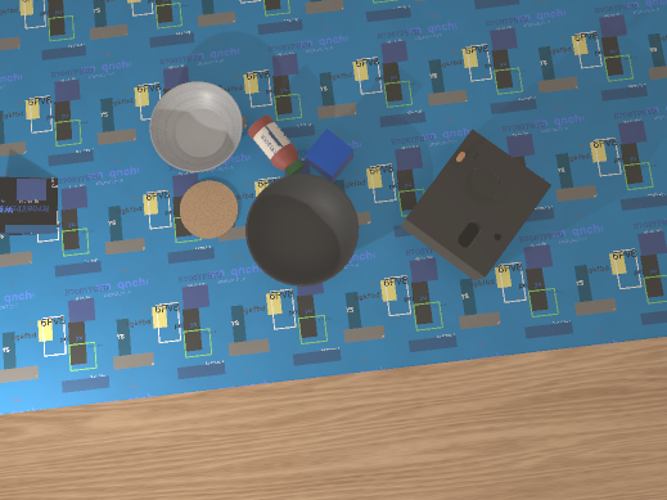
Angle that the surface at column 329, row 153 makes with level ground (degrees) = 0 deg
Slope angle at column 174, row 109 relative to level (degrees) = 40 deg
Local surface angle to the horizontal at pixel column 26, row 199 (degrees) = 18 deg
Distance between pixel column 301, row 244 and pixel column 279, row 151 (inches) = 5.9 inches
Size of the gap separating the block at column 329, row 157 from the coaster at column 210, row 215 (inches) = 5.0 inches
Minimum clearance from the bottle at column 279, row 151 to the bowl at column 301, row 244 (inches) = 0.5 inches
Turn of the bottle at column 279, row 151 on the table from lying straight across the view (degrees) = 51 deg
